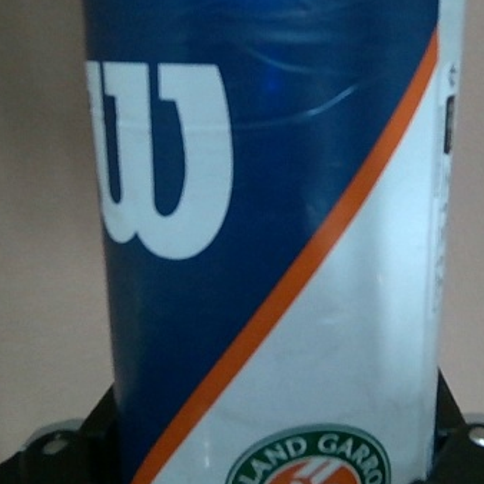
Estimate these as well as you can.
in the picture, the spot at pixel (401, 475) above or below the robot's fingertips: below
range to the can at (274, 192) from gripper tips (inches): 3.6
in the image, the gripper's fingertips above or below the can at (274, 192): below
